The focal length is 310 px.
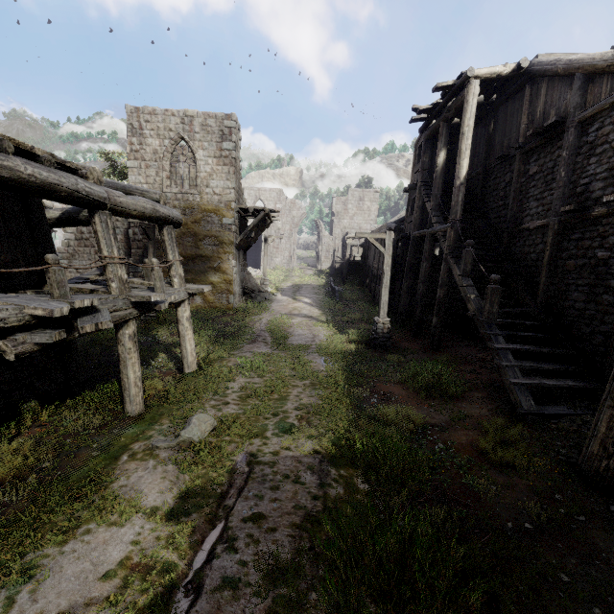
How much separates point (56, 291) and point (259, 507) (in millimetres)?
4950

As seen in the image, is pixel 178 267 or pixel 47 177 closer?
pixel 47 177

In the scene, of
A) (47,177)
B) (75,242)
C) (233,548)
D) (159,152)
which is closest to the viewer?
(233,548)

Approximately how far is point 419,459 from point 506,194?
1167 centimetres

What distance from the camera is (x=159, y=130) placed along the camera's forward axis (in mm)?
17359

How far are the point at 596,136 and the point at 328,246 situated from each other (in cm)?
3469

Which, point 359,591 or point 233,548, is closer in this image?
point 359,591

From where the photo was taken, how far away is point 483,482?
496 cm

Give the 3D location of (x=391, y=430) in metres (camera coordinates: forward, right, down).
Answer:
(6.28, 1.74, 2.52)

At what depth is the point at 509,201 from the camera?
11.8m

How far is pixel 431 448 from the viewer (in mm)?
6027

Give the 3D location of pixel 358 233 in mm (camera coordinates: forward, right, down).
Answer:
(12359, 2066, -2955)

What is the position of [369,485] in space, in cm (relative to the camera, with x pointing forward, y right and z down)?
(503, 103, 293)

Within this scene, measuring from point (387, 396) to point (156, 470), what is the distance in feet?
18.8

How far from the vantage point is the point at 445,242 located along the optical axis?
40.5ft

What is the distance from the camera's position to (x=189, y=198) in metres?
18.0

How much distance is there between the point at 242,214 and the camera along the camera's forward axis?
20.5 meters

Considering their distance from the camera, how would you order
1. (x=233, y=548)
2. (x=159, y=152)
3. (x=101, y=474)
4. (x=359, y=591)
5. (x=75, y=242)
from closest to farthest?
(x=359, y=591), (x=233, y=548), (x=101, y=474), (x=159, y=152), (x=75, y=242)

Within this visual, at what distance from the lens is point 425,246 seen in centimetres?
1445

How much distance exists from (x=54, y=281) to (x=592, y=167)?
13.0 m

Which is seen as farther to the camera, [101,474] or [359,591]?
[101,474]

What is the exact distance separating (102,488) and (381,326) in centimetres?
1049

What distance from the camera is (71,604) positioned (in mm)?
3027
